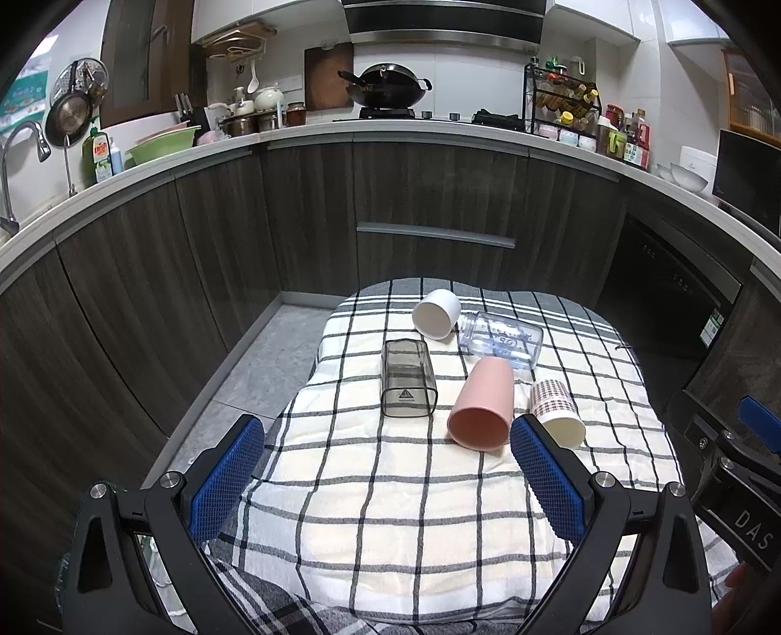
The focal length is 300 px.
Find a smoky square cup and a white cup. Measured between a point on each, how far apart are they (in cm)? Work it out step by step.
Smoky square cup: pixel (408, 379), depth ~ 41.4 cm
White cup: pixel (436, 320), depth ~ 46.5 cm
Difference across the image ~ 9.6 cm
Depth difference = 46.5 - 41.4 = 5.1 cm
Distance = sqrt(difference across the image**2 + depth difference**2) = sqrt(9.6**2 + 5.1**2) = 10.9 cm
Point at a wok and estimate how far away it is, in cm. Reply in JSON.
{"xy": [386, 91], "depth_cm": 88.1}
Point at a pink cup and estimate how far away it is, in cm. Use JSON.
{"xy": [481, 411], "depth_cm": 32.2}
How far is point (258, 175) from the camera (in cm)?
98.1
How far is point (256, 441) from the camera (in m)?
0.098
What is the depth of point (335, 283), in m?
1.274
